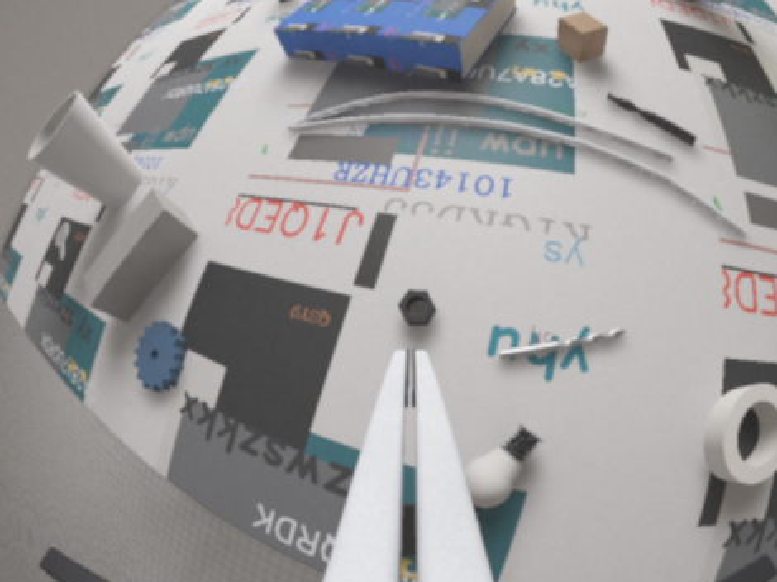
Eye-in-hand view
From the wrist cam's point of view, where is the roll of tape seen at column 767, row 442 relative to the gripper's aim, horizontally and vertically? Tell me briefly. 0.18 m right and 0.05 m down, roughly.
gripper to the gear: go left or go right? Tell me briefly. left
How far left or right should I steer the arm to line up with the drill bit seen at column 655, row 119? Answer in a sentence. It's 0.16 m right.
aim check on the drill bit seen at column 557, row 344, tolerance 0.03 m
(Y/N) N.
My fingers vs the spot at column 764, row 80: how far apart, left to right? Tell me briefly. Roughly 0.32 m right.
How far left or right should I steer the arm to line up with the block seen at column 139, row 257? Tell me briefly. 0.18 m left.
